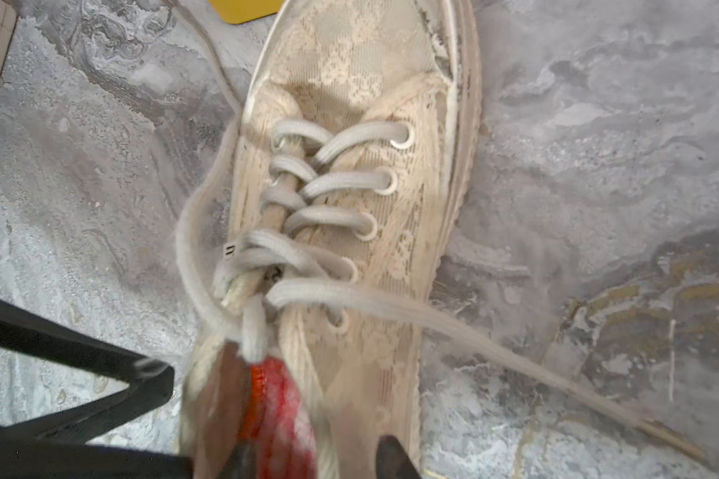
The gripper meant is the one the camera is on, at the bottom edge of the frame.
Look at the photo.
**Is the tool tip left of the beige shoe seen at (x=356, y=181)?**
yes

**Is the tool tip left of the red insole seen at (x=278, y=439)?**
no

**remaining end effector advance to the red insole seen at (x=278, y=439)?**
7 millimetres.

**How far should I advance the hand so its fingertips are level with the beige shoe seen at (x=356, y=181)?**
63 millimetres from the fingertips.

